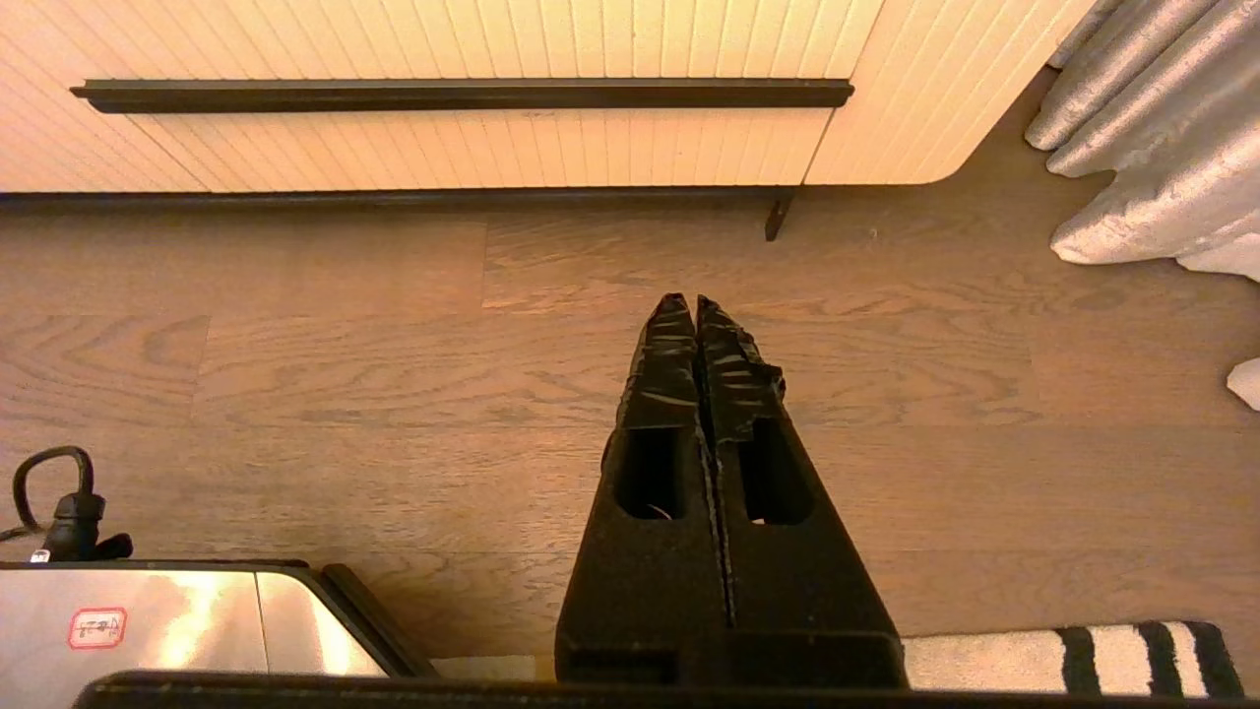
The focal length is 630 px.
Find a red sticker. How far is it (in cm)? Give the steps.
Pixel: (97, 626)
Edge pixels: (68, 629), (125, 627)
Size in the image = sqrt((125 - 68)^2 + (629 - 627)^2) = 57 px
True size: about 3.8 cm
Depth = focal length * true size / size in the image = 630 * 3.8 / 57 = 42.0 cm
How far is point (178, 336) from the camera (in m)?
0.719
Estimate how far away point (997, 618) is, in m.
0.617
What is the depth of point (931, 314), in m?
0.726
